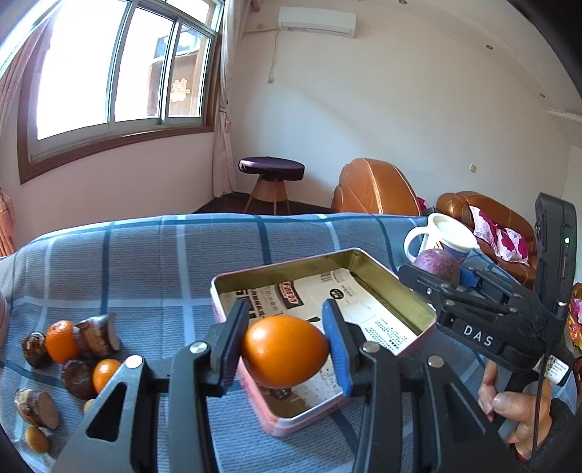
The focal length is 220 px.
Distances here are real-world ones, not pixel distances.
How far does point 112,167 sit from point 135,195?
0.946ft

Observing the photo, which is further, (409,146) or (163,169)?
(409,146)

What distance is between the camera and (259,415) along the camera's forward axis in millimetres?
122

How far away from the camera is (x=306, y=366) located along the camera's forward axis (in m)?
0.09

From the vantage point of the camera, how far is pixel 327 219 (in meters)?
0.34

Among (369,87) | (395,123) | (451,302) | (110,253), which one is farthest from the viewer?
(395,123)

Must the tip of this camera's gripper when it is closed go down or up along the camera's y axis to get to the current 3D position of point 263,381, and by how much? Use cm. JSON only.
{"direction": "down", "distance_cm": 2.4}

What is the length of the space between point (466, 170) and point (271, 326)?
10.072 ft

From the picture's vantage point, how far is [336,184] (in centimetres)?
235.5

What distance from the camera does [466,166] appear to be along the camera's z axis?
1902mm

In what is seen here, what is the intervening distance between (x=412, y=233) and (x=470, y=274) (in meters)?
0.18

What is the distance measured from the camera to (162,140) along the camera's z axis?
1281mm

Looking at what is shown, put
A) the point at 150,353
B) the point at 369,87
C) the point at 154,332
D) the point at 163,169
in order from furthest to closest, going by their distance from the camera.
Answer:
the point at 369,87 → the point at 163,169 → the point at 154,332 → the point at 150,353

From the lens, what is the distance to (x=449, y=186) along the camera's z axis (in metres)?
2.09

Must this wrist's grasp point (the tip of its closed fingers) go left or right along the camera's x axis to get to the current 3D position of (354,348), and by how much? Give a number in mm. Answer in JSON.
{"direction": "right", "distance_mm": 28}

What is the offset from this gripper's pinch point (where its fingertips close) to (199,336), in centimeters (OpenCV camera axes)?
(-8.4, 5.1, 6.7)

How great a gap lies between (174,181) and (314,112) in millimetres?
1549

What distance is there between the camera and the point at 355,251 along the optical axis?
29.5cm

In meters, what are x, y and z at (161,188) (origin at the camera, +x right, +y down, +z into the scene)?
(-0.910, -0.447, 1.425)

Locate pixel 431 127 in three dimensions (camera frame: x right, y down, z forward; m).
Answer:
(1.631, -1.347, 1.800)

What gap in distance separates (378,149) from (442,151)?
82.9 cm

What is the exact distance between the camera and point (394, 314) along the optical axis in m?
0.25

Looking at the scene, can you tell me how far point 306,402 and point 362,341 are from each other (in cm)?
11.3

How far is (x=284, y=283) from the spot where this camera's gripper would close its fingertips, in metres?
0.14

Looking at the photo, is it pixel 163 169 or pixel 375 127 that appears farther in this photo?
pixel 375 127

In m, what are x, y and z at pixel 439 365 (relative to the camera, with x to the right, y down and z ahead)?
(0.059, 0.044, 0.060)

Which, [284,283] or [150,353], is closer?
[150,353]
